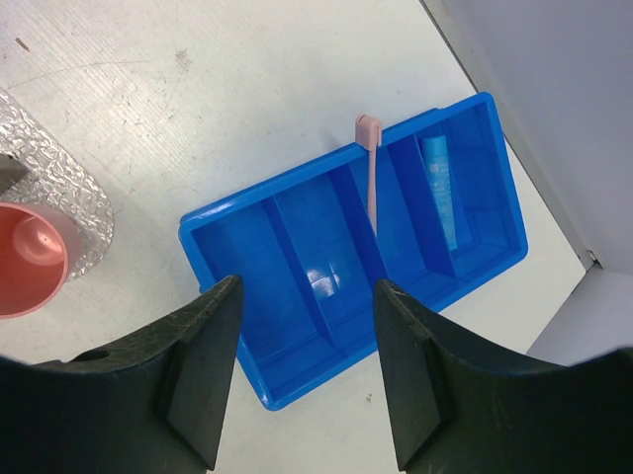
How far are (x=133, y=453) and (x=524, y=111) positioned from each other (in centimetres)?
59.9

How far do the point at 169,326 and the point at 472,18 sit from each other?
0.534 meters

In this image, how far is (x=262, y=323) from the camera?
43.4 centimetres

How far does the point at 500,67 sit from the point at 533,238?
9.85 inches

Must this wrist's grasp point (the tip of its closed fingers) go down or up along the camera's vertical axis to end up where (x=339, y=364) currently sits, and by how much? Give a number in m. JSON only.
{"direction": "down", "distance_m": 0.109}

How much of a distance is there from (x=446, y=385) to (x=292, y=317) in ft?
1.269

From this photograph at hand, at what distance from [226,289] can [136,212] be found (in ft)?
0.968

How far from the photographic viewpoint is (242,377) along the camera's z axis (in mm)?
440

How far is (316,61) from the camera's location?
0.421 meters

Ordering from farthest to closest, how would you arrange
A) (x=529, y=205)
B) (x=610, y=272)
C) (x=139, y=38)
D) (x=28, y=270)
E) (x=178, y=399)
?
(x=610, y=272) > (x=529, y=205) > (x=139, y=38) > (x=28, y=270) > (x=178, y=399)

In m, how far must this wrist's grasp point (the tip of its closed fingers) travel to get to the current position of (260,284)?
0.287

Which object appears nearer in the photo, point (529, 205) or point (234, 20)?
point (234, 20)

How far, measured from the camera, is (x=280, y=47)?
0.404 m

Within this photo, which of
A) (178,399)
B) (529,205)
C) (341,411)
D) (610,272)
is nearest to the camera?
(178,399)

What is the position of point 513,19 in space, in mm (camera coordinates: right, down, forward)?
(227, -247, 439)

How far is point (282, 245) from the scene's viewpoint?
0.420 metres

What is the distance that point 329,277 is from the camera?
0.458m

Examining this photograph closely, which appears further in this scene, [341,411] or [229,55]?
[341,411]

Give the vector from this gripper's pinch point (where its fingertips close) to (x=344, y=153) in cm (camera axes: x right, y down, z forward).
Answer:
(3.0, -9.4, 20.6)

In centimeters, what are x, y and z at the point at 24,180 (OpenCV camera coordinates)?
(-25.6, -4.9, 33.9)

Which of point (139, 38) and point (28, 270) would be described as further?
point (139, 38)

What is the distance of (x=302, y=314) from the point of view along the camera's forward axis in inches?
17.77

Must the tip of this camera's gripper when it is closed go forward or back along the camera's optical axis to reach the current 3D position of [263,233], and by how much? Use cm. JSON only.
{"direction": "forward", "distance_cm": 27.3}

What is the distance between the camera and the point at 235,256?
0.414 metres

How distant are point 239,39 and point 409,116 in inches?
8.43

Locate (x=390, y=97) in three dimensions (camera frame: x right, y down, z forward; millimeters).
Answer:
(89, -164, 459)

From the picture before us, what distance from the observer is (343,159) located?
35.6 centimetres
